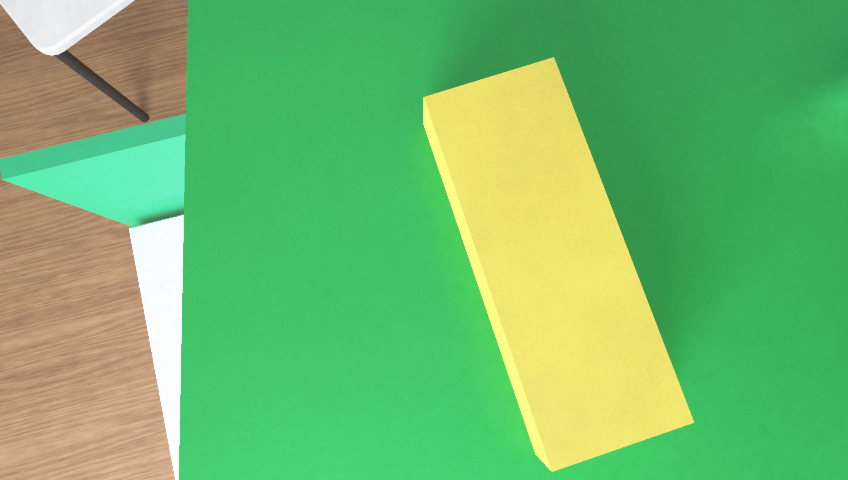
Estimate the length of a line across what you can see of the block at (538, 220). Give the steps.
True span ≈ 14.3 cm
Edge pixels: (489, 77), (618, 448)
Span in the image = √((618 - 489)² + (448 - 77)²) = 393 px
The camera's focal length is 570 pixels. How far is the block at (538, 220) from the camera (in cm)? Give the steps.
Depth = focal length × true span / span in the image = 570 × 14.3 / 393 = 20.7 cm
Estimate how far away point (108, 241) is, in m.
1.69
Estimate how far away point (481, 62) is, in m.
0.25
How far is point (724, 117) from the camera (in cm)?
25.0
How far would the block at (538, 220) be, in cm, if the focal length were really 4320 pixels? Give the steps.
Depth = focal length × true span / span in the image = 4320 × 14.3 / 393 = 157.2 cm
